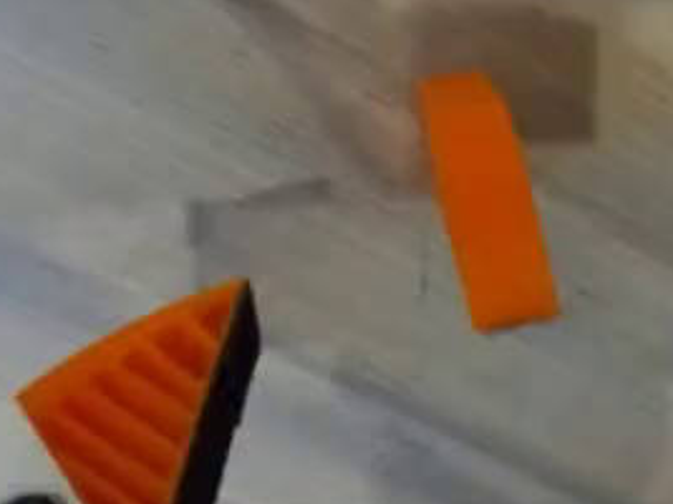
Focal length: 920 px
Operator: depth from camera for the spot at pixel (34, 233)
Robot: approx. 283mm
Operator: Next, the distance between the spot at pixel (510, 336) and the spot at pixel (3, 69).
Robot: approx. 168mm
Operator: Give the 3D distance separating the spot at pixel (366, 288) and the spot at pixel (34, 233).
Robot: approx. 98mm
Operator: how far is it the spot at pixel (245, 64) to the spot at pixel (157, 94)
Robot: approx. 26mm
